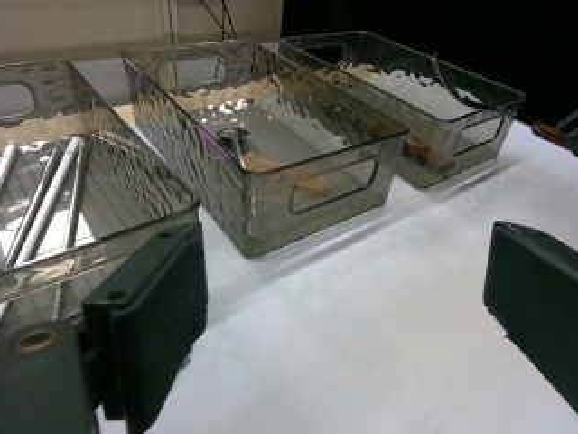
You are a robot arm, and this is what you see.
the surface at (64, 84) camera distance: 0.378 meters
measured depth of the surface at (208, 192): 0.317 meters
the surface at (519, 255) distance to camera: 0.084 meters
